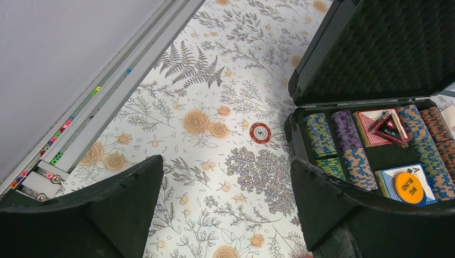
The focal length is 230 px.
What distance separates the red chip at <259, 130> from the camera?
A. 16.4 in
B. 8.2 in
A. 16.4 in
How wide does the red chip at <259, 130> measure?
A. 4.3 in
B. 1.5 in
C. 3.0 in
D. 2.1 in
B. 1.5 in
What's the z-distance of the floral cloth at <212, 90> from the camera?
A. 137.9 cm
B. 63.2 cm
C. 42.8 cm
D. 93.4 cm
C. 42.8 cm
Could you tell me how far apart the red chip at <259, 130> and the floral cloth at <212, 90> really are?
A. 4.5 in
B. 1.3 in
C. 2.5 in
A. 4.5 in
